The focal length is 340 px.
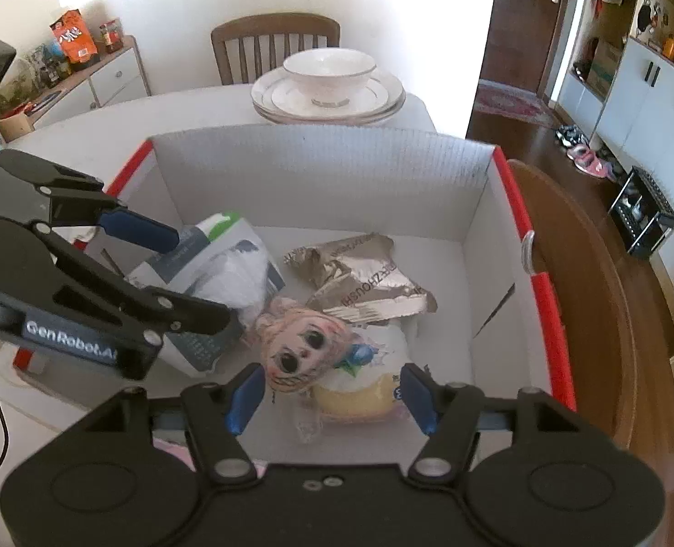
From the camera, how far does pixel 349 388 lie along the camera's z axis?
0.180 m

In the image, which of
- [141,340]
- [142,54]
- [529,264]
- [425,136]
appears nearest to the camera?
[141,340]

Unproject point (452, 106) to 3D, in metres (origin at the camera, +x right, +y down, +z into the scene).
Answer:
(0.432, -0.634, 1.118)

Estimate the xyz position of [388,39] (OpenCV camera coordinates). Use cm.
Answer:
(17.2, -79.5, 94.2)

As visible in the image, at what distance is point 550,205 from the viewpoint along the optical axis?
12.69 inches

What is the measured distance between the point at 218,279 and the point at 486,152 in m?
0.205

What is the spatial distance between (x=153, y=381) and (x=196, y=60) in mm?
1264

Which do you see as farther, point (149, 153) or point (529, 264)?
point (149, 153)

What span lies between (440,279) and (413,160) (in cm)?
10.0

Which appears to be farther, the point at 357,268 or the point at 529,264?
the point at 357,268

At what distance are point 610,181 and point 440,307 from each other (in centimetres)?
228.6

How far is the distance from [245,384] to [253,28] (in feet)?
3.861

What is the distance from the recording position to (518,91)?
7.469 feet

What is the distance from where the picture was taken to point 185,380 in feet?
0.730

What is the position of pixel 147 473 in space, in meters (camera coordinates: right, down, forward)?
(-0.034, 0.036, 0.046)

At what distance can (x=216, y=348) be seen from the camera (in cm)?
21.2

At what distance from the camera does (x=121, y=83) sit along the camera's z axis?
3.029 ft

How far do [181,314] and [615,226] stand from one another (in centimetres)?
207.6

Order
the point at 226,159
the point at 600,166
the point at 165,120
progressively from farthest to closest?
the point at 600,166 > the point at 165,120 > the point at 226,159

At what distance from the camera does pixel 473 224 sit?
26.7 cm

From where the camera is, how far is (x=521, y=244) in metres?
0.170

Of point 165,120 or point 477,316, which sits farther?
point 165,120

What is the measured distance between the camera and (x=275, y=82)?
0.423 metres
